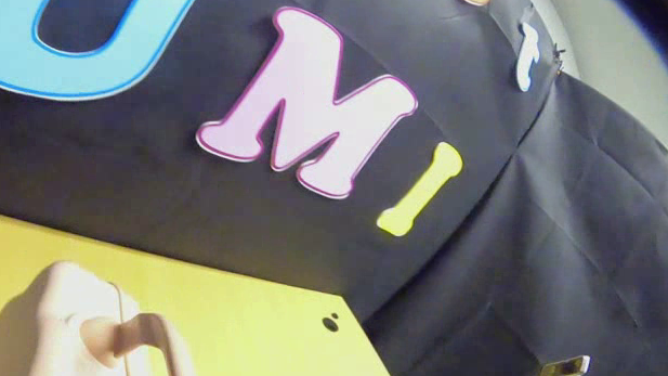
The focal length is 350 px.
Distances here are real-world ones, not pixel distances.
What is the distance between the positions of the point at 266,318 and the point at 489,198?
81.1 cm

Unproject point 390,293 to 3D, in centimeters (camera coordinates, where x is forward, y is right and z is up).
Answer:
(110.7, 20.2, -37.3)

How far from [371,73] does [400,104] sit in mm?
98

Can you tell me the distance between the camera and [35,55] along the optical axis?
0.307m

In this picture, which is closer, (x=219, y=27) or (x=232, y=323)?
(x=219, y=27)

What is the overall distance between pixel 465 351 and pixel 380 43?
102.7 centimetres

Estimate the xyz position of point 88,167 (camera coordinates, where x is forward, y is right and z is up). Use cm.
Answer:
(47.2, -39.1, 5.4)

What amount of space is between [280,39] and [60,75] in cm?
32.7

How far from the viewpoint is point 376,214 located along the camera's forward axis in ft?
2.730

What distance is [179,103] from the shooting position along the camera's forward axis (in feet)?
1.584

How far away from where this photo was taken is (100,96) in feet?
1.341

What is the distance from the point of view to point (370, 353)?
87.5 centimetres

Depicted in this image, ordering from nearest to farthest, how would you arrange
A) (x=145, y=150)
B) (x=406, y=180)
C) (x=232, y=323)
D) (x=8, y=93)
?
(x=8, y=93) → (x=145, y=150) → (x=232, y=323) → (x=406, y=180)

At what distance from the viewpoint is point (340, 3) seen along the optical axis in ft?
1.686

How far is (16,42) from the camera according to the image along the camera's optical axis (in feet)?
0.912

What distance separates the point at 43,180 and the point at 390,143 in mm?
667

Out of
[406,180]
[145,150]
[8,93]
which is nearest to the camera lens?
[8,93]

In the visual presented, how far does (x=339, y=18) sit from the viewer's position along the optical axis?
1.737 ft

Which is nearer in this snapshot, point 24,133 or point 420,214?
point 24,133

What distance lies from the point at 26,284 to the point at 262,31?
1.991ft

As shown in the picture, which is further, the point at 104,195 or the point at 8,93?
the point at 104,195

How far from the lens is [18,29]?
0.884 feet

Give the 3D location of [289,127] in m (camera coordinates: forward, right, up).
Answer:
(0.596, -0.071, 0.118)
